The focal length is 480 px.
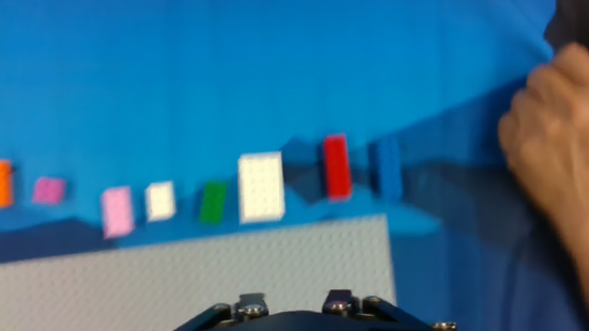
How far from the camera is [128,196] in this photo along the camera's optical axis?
363 millimetres

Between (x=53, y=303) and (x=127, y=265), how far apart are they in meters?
0.059

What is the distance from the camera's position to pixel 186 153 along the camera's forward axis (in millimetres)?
377

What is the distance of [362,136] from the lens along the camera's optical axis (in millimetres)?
391

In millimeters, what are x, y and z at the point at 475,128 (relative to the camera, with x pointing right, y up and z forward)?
(150, 31, 400)

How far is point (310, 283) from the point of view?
37.8 cm

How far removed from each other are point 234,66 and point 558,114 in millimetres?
248

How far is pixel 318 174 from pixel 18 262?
0.233 m

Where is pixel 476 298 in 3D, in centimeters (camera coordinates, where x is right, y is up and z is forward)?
(14.8, -10.8, 39.0)

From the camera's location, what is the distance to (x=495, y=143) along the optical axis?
1.314 ft

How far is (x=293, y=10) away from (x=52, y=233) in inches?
9.97

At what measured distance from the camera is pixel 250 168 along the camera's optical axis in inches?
14.79

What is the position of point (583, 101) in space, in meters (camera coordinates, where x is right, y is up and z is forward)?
(0.209, 0.046, 0.349)

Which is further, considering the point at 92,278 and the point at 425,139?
the point at 425,139

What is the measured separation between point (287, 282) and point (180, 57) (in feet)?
0.641

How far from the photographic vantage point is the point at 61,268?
36.2cm

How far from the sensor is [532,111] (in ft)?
1.218

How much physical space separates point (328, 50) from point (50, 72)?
21.5cm

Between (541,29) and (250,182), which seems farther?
(541,29)

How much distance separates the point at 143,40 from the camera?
1.247 ft

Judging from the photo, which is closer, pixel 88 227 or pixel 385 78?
pixel 88 227
